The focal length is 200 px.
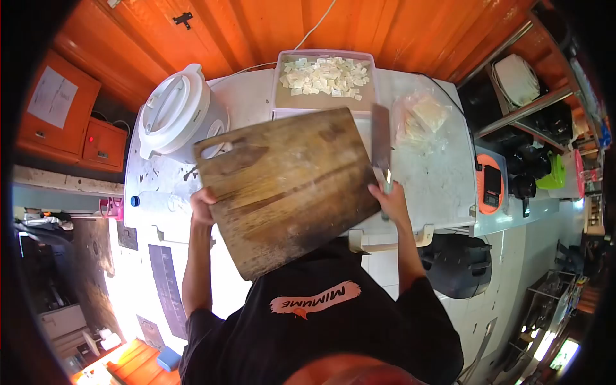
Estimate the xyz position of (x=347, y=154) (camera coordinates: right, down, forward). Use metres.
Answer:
(0.077, -0.097, 0.472)

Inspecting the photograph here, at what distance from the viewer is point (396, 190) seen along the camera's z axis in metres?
0.457

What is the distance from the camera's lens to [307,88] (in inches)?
24.87

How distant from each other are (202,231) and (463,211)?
0.843m

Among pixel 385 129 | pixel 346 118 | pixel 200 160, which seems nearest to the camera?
pixel 200 160

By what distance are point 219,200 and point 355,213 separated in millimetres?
308

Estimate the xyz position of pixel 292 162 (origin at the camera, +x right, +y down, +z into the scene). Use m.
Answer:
(-0.051, -0.066, 0.414)

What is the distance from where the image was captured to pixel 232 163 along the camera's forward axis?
356 mm

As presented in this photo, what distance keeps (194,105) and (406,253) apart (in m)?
0.644

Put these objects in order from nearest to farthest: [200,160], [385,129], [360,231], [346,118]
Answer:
[200,160]
[385,129]
[346,118]
[360,231]

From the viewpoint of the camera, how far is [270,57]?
0.752 metres

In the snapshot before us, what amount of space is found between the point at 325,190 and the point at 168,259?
6.244ft

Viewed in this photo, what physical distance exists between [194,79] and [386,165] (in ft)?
1.853

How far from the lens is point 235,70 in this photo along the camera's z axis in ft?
2.397

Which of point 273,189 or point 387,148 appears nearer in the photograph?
point 273,189

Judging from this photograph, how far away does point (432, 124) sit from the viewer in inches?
19.44

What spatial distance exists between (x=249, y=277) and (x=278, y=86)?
627 millimetres

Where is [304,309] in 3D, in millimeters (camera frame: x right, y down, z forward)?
(-18, 173, 259)

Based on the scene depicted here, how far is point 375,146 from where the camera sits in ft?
1.536

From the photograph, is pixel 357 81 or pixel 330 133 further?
pixel 357 81

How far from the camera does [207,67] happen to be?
706 millimetres

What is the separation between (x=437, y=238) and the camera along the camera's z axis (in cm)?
107.5

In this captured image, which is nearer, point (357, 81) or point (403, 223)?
point (403, 223)
